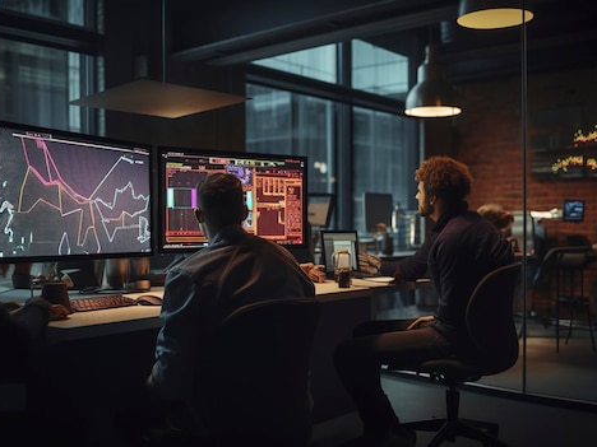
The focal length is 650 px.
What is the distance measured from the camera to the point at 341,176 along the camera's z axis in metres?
6.87

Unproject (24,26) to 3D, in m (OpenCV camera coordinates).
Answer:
(-1.88, -1.36, 4.40)

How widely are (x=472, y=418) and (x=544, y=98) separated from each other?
114 inches

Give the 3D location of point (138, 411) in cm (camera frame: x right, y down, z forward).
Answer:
(-41, 49, 166)

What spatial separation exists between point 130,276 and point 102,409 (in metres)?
0.51

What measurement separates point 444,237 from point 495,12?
5.63ft

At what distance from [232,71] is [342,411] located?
128 inches

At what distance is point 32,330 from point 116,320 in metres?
0.28

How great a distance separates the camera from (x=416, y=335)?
2.53 metres

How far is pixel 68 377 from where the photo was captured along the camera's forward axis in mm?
2272

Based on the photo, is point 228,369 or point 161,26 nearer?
point 228,369

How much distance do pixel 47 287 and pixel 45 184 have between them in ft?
1.18

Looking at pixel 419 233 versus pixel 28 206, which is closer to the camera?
pixel 28 206

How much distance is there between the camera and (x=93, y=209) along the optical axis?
2.21m

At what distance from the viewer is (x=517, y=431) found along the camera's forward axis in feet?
10.9

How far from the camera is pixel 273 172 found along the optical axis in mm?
2856

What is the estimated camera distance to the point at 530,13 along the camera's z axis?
3.75 m

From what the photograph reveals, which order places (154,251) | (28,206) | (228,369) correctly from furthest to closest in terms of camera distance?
(154,251) → (28,206) → (228,369)

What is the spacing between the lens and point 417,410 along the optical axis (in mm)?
3654

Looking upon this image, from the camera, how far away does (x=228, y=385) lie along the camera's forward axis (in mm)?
1461

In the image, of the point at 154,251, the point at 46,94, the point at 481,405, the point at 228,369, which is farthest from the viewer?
the point at 46,94

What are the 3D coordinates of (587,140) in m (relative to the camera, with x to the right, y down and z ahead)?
(2.12, -0.61, 4.80)

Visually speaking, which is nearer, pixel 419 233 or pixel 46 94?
pixel 46 94
